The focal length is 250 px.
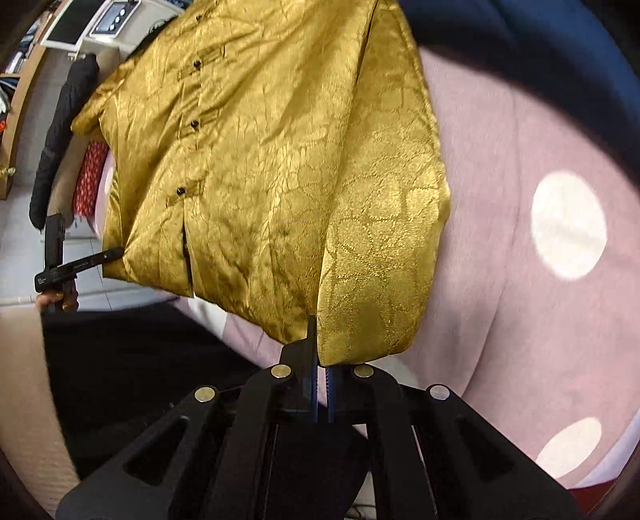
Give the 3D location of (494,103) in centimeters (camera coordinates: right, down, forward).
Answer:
(13.7, -12.2, 12.3)

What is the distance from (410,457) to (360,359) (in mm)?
55

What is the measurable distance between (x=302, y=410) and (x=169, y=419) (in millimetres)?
44

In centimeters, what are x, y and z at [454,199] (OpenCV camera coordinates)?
(9.6, -4.3, 14.9)

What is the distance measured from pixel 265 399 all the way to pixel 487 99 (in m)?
0.234

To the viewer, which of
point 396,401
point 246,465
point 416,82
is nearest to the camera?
point 246,465

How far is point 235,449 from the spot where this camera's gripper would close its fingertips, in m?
0.087

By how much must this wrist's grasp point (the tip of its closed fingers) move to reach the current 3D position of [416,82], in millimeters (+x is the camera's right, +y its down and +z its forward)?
(71, -168, 5)

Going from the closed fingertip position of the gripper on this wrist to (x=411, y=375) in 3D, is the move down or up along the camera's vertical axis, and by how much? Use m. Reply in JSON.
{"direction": "down", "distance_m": 0.057}

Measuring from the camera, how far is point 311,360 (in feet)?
0.302

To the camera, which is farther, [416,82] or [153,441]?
[416,82]

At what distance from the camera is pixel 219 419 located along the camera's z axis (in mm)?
62

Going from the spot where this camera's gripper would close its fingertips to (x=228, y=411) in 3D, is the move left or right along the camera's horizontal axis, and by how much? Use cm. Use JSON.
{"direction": "left", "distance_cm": 3.0}

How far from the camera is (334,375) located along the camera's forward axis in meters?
0.087

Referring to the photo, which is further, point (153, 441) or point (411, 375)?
point (411, 375)

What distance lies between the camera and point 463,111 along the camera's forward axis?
136 mm

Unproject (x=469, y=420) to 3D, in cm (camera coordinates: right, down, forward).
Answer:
(4.7, 4.9, 5.3)

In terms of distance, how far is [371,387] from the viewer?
7.5cm

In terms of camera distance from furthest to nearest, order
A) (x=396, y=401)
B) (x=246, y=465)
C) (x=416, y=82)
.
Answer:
(x=416, y=82), (x=396, y=401), (x=246, y=465)

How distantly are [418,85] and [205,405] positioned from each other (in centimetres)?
21.7

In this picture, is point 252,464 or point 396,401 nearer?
point 252,464

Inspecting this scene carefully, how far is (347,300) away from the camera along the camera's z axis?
0.098 metres

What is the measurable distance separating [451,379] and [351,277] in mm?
134

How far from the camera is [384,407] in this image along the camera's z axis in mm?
63

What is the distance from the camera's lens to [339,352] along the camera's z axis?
9.6 cm

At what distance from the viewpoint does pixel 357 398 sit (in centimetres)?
7.5

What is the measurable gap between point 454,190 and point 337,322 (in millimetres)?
126
